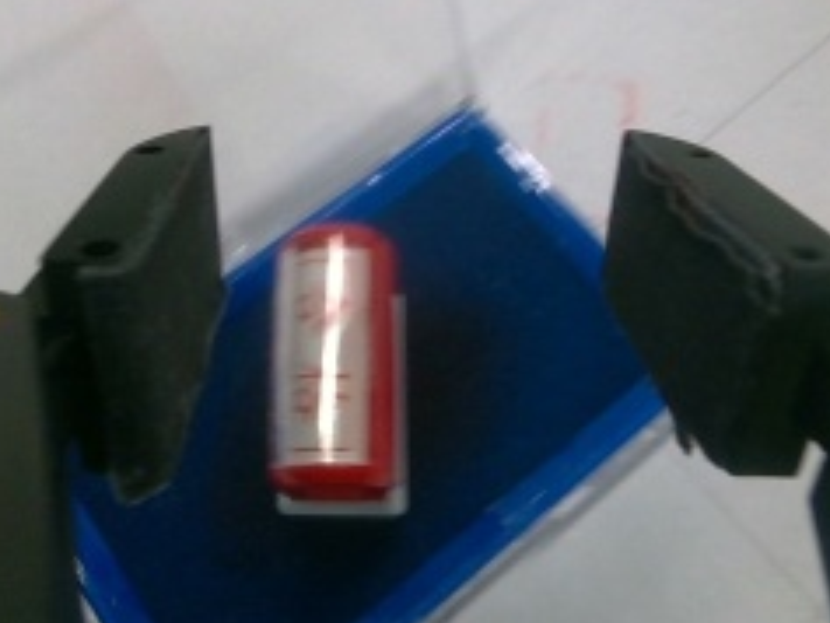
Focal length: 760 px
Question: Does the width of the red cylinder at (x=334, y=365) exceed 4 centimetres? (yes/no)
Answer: no

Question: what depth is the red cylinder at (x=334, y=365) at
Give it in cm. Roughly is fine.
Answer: 14 centimetres

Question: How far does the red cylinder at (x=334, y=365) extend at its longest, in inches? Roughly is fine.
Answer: 2 inches

